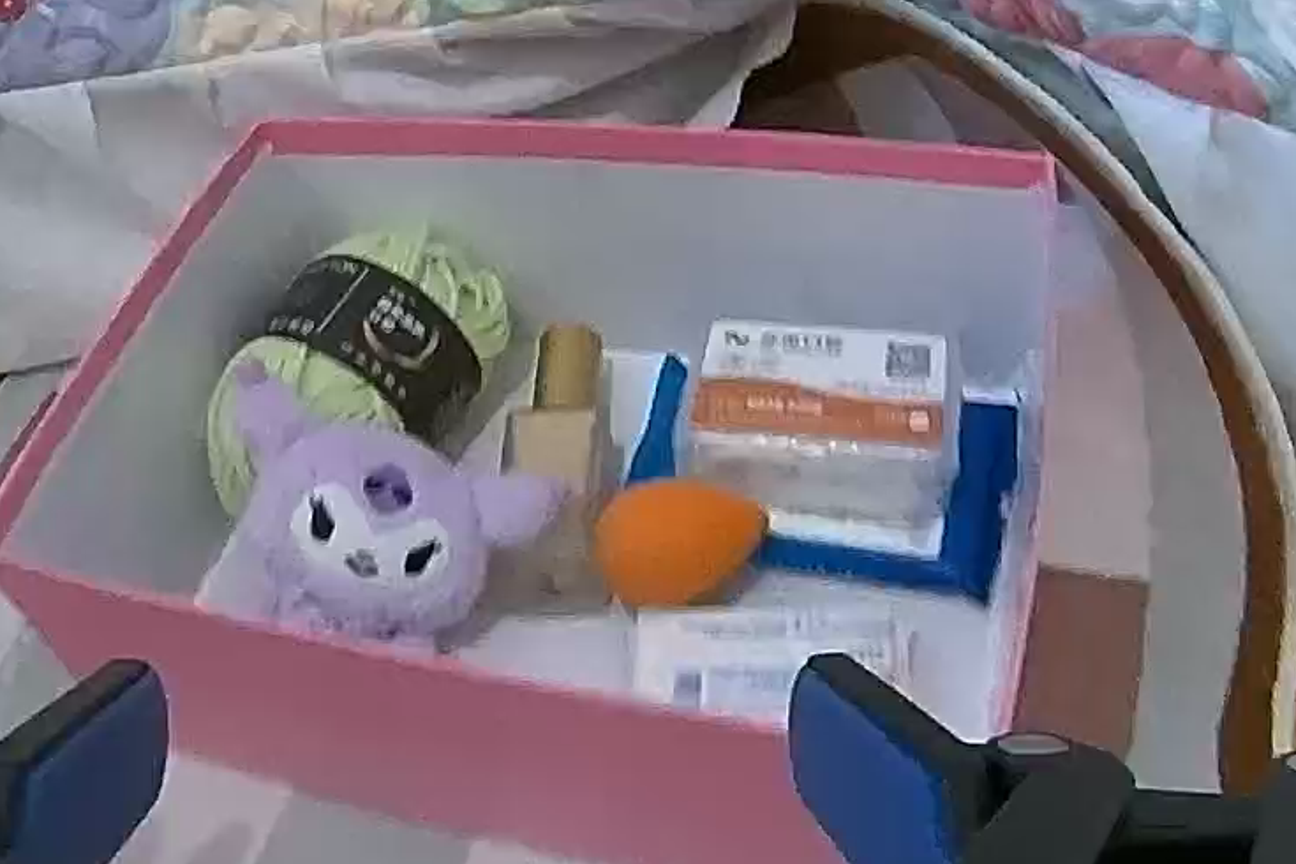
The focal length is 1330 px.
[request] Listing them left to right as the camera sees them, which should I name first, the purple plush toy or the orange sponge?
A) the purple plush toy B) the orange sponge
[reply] A
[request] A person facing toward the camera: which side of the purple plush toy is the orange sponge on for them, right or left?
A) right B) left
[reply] B
